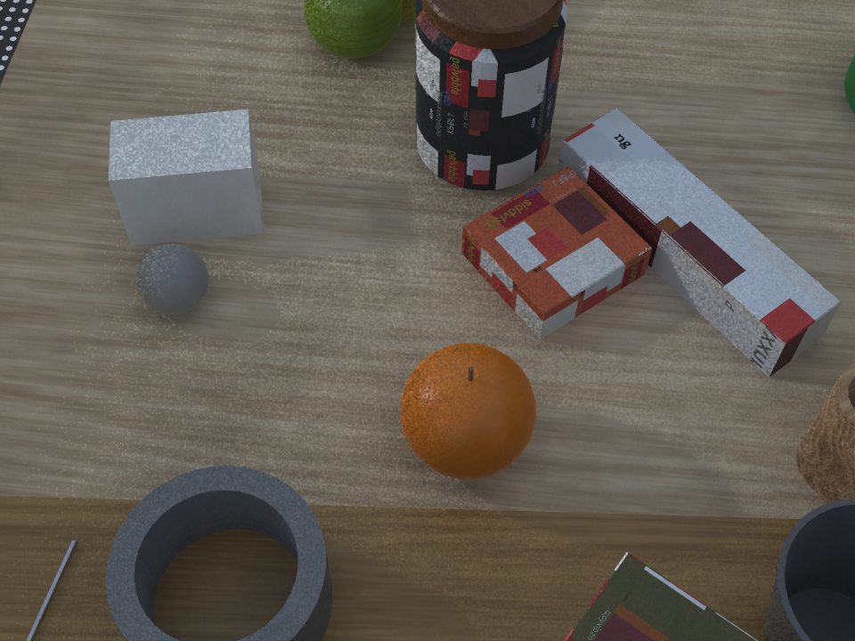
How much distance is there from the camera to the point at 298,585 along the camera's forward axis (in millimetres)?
532

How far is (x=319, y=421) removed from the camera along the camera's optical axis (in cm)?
63.4

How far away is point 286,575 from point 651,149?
33.0 cm

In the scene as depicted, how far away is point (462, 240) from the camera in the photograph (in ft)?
2.249

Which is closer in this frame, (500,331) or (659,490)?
(659,490)

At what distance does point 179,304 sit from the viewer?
2.127ft

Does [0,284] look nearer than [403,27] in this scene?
Yes

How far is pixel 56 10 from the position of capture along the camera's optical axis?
2.663 feet

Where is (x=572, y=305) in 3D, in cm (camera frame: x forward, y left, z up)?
(65.6, -8.2, 0.8)

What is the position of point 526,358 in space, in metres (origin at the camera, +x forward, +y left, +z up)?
(0.657, -0.057, -0.022)

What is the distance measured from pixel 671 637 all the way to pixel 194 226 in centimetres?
39.7

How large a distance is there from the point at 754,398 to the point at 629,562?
24.5cm

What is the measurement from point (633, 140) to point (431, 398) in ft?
0.752

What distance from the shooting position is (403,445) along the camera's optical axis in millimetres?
626

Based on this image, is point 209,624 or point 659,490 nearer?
point 209,624

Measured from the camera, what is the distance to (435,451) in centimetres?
57.6

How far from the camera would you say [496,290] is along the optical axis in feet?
2.231

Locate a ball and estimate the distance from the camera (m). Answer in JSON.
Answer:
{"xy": [172, 279], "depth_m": 0.641}
